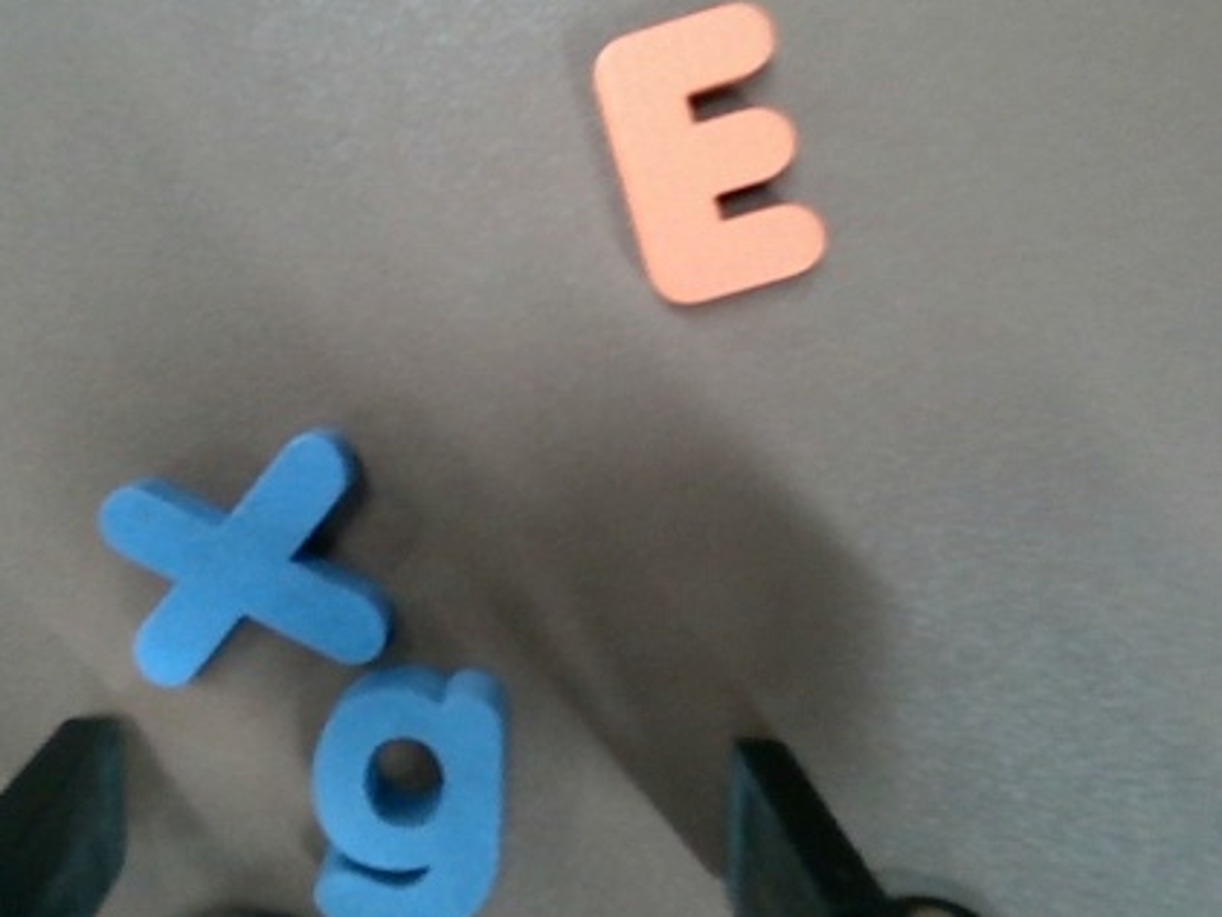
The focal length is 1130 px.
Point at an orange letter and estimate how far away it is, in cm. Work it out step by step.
Location: (712, 155)
Opposite edges: (672, 20), (746, 292)
Apparent size = sqrt((746 - 672)^2 + (292 - 20)^2) = 282 px
Real size ≈ 3.2 cm
Depth = focal length * real size / apparent size = 1130 * 3.2 / 282 = 12.8 cm
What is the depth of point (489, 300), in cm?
14.0
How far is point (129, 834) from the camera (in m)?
0.152
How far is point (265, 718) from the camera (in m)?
0.149
